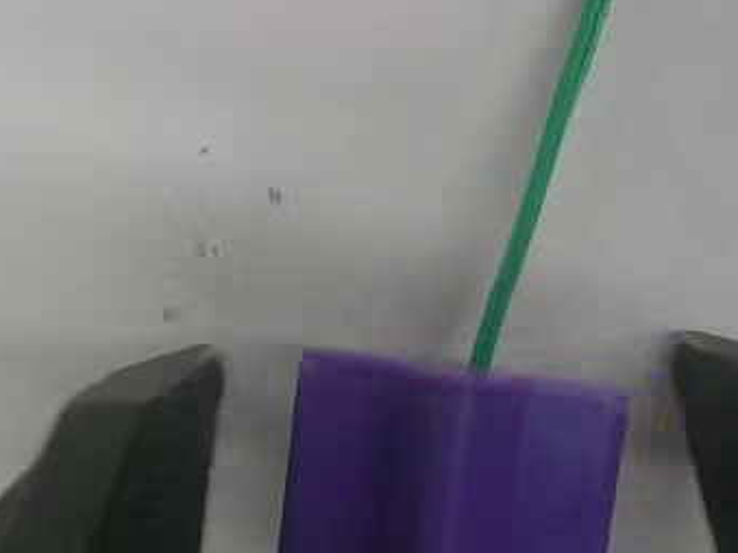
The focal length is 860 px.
20 cm: is the purple block near (453, 521) farther than that from the camera?

no

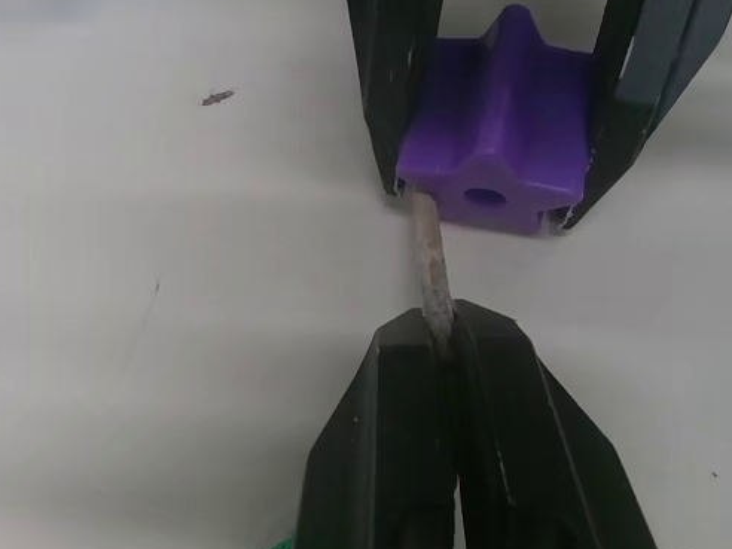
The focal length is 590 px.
20 cm: is the purple block near (505, 139) farther than that from the camera?

no

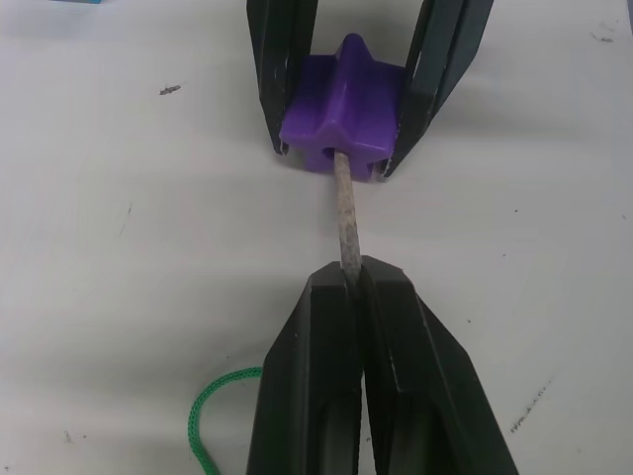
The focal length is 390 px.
6.9 cm: is pixel (190, 354) farther than that from the camera?

yes

